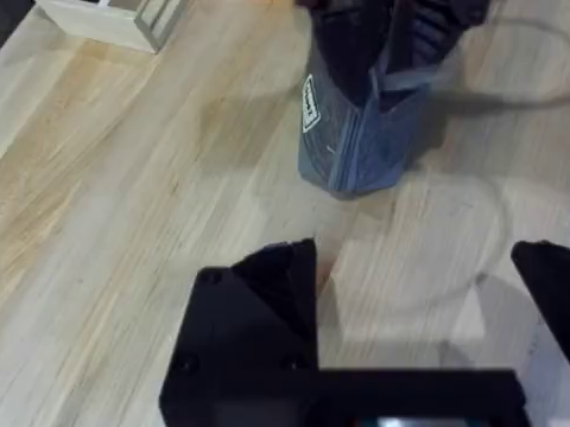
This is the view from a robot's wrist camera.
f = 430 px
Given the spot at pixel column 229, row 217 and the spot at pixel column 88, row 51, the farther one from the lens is the spot at pixel column 88, row 51.
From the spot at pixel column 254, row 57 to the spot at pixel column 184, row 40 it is 74 mm.
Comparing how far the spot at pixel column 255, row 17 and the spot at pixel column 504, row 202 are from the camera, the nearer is the spot at pixel column 504, row 202.
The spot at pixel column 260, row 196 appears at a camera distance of 340 mm.
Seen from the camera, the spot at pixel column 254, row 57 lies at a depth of 390 mm.
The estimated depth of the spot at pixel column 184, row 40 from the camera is 415 mm.
